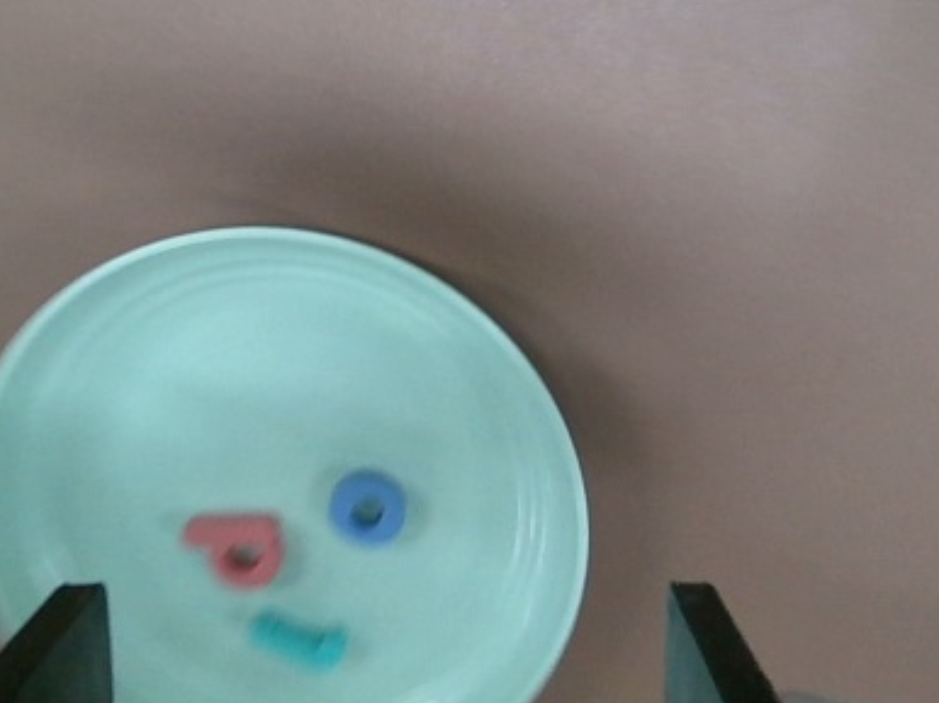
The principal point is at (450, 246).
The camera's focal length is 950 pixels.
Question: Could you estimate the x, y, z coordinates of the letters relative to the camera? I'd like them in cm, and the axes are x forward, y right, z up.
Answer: (31.9, -6.3, -9.7)

